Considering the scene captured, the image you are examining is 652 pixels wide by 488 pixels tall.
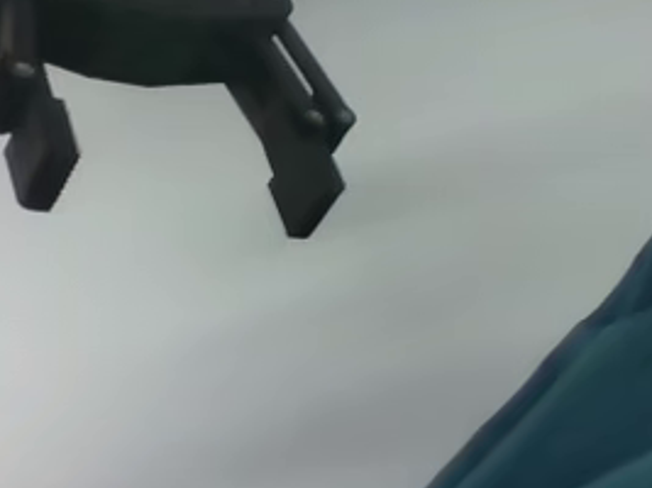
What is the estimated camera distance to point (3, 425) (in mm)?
528

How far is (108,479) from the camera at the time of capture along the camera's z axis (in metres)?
0.496

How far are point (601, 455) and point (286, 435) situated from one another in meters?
0.118

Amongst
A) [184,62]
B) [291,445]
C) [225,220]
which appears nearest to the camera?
[184,62]

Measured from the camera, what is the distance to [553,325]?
515 mm

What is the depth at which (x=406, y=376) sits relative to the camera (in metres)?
0.508

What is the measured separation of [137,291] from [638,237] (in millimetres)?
192

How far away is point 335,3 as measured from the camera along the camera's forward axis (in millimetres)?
732

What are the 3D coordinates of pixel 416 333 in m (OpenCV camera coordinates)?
(0.032, 0.032, 0.526)

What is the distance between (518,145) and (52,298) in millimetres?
198

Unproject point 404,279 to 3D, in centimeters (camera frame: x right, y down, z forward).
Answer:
(2.9, 1.3, 55.1)

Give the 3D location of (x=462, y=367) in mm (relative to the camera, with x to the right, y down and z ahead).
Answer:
(47, 42, 508)

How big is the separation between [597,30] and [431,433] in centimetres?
25.6

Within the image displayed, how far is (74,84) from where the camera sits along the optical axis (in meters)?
0.716

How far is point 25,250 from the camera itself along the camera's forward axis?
611 mm

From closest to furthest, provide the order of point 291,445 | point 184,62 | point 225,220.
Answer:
1. point 184,62
2. point 291,445
3. point 225,220

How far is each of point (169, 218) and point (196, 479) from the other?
15.2 centimetres

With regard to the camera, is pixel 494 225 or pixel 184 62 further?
pixel 494 225

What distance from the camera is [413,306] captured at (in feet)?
1.767

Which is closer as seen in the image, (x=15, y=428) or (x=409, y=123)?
(x=15, y=428)

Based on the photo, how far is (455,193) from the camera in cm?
58.9

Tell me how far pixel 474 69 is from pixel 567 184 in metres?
0.102
